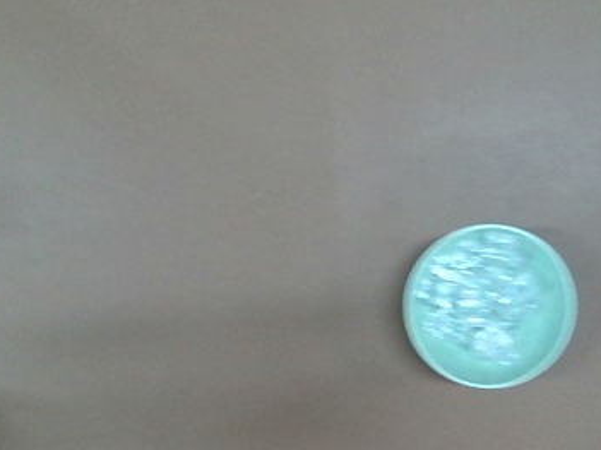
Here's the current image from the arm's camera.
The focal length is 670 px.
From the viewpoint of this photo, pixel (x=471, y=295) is 21.5 in away.
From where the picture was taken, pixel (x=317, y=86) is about 23.5 in away.
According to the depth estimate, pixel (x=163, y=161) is 24.5 in from the camera.
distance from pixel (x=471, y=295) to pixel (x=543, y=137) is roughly 5.9 in
